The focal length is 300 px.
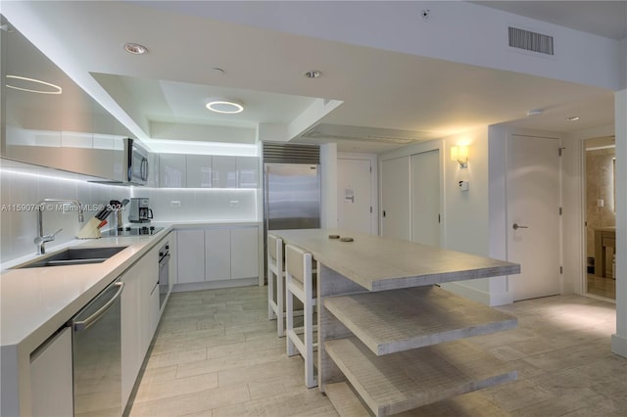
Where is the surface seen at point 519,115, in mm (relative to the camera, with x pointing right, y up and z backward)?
(2121, 962, -3053)

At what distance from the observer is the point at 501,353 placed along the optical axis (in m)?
2.49

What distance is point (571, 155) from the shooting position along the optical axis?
13.3 ft

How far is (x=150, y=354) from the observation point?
2500 mm

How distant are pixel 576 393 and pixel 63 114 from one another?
145 inches

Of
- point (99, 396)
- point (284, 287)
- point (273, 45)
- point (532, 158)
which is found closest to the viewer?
point (99, 396)

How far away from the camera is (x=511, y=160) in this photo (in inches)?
146

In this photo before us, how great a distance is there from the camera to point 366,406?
1.81m

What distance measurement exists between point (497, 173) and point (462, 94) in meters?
1.57

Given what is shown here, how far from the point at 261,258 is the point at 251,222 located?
1.91ft

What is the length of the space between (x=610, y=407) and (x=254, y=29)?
10.1 ft

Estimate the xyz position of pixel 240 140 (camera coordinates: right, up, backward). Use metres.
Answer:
(-1.19, 1.11, -4.86)

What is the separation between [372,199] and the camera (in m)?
5.93

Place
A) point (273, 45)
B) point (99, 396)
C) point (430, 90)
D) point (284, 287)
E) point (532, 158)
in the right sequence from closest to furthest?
point (99, 396)
point (273, 45)
point (430, 90)
point (284, 287)
point (532, 158)

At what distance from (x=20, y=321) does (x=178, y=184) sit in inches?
153

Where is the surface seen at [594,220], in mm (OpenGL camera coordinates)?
(4958, -216, -5242)

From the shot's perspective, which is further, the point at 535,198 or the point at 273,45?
the point at 535,198

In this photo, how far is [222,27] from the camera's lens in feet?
4.94

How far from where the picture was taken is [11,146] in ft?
4.20

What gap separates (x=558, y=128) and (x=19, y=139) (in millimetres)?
5178

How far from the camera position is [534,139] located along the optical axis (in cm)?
386

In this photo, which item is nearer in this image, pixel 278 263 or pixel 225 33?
pixel 225 33

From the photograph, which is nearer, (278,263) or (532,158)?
(278,263)
